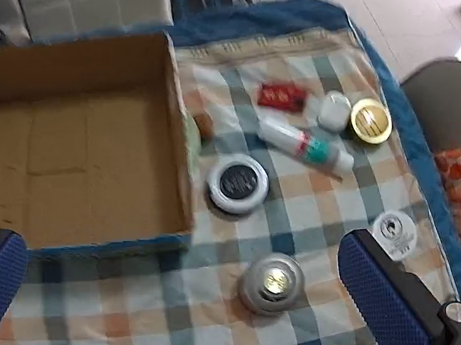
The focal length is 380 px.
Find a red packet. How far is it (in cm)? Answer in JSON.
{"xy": [281, 96], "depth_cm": 51.7}
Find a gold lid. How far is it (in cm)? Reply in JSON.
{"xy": [370, 121], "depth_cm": 48.3}
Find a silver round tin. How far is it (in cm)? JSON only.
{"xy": [270, 284], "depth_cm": 36.4}
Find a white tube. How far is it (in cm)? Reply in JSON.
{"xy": [306, 144], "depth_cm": 47.1}
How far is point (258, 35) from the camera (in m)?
0.56
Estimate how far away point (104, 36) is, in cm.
44.5
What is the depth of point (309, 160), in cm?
47.3
